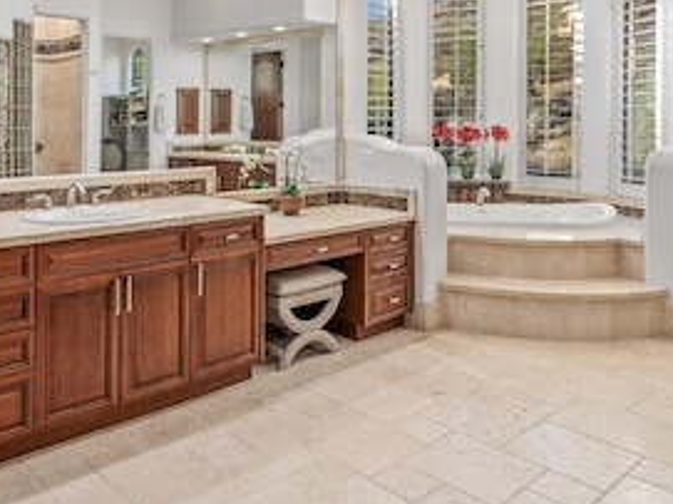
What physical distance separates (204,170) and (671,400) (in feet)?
8.81

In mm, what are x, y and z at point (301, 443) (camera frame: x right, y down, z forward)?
(-154, 792, 3137)

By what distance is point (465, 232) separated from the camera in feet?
17.5

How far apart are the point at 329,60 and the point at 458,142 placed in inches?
92.2

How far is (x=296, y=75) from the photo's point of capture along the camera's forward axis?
483cm

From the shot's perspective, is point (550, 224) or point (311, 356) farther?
point (550, 224)

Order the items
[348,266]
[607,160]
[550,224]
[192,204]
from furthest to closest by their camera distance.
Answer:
[607,160], [550,224], [348,266], [192,204]

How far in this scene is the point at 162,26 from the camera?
392 cm

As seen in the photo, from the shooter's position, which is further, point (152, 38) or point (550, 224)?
point (550, 224)

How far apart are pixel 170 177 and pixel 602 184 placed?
412cm

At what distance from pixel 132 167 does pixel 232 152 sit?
2.56ft

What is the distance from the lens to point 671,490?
284 cm

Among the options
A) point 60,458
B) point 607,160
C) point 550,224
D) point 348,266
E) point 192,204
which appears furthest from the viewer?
point 607,160

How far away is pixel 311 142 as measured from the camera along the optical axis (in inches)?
197

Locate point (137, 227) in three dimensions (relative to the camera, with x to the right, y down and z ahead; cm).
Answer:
(-86, -11, 314)

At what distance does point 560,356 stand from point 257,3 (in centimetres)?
277

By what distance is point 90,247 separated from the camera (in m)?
2.98

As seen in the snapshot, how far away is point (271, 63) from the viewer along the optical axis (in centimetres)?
469

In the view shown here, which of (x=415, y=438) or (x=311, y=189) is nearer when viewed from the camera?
(x=415, y=438)

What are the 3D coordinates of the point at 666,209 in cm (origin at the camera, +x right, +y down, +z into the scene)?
(206, -28, 477)

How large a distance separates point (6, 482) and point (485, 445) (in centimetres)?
190

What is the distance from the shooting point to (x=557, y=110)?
6.78 metres

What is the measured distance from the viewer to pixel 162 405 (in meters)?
3.43
